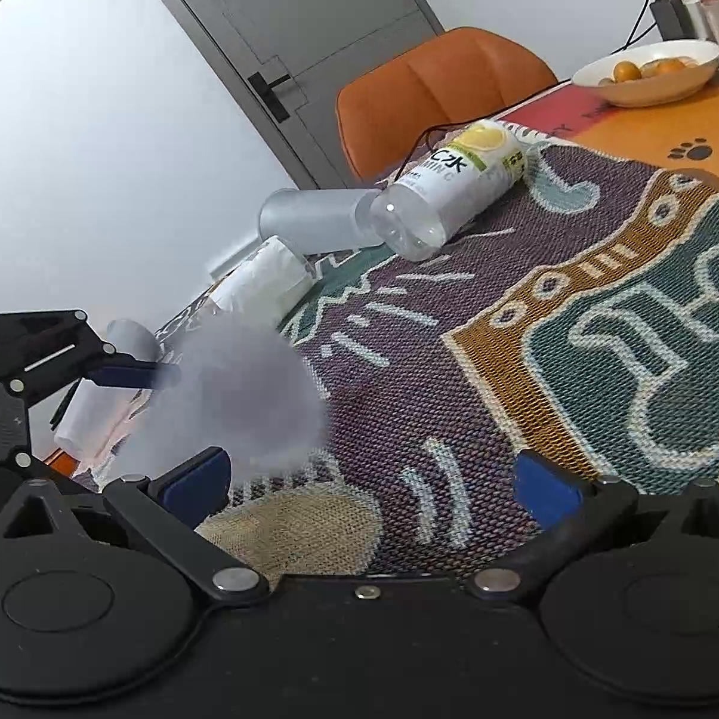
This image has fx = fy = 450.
Exceeds 0.08m in width: the white-wrapped bottle at (472, 170)?
No.
Please tell me the depth of the white-wrapped bottle at (472, 170) as seen from the camera.
Around 0.308m.
